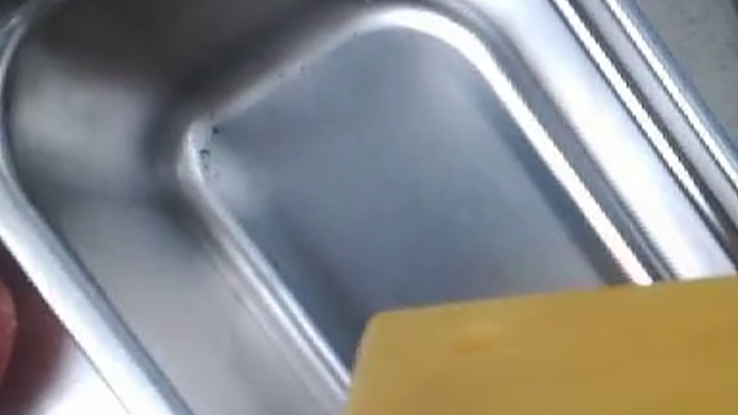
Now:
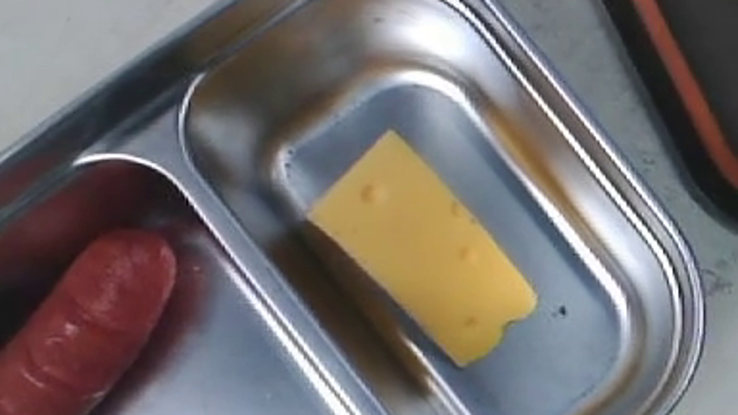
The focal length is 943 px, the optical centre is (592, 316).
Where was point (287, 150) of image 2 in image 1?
[203, 127]
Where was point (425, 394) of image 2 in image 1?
out of view
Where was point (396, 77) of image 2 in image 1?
[379, 17]
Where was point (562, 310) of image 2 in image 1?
hidden
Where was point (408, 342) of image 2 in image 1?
out of view
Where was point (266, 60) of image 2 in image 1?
out of view
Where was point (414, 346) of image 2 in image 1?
out of view
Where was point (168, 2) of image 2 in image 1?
out of view
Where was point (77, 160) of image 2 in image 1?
out of view
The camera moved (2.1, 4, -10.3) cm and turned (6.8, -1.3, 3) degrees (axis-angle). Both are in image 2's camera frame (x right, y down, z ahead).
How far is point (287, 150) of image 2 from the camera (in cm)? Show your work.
In image 1: (203, 127)
Lens distortion: small
Corrected for the turn = (203, 127) rotated by (-6.8, 1.3, -3) degrees = (227, 262)
Disparity in y = 262 − 150 = 112 px
Pixels from centre = 262 − 316 = -54 px
Depth = (focal length × move down − pixels from centre × move ahead) / disparity = (943 × 4 − (-54) × (-10.3)) / 112 = (3772 − 556.2) / 112 = 3215.8 / 112 = 28.7 cm
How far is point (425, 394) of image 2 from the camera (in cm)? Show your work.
In image 1: out of view, so can't triangulate
Depth by eye ≈ 28.0 cm
